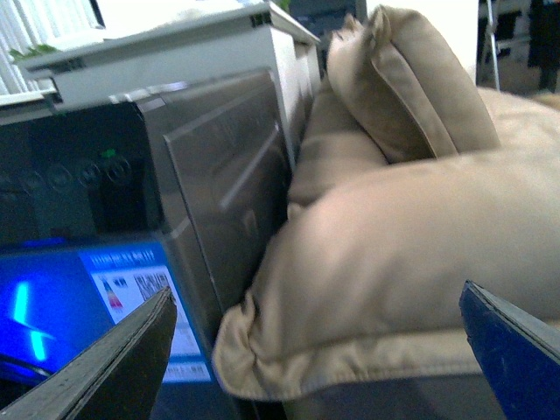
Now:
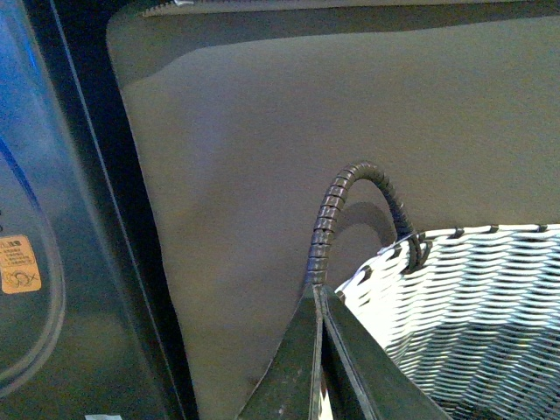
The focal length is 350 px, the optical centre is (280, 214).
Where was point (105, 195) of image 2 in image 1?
out of view
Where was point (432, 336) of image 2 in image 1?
out of view
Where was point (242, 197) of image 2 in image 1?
out of view
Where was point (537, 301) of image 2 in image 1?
out of view
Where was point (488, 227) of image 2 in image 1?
out of view
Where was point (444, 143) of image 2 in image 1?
out of view
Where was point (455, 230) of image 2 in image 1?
out of view
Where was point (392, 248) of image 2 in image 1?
out of view
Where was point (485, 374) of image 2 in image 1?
out of view
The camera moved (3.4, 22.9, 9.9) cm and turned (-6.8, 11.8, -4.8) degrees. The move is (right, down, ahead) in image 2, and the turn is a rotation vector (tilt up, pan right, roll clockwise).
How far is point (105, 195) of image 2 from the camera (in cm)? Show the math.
In image 1: out of view, so can't triangulate
Depth by eye ~ 27.5 cm
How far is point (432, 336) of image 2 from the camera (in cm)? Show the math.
In image 1: out of view, so can't triangulate
Depth by eye ~ 35.3 cm
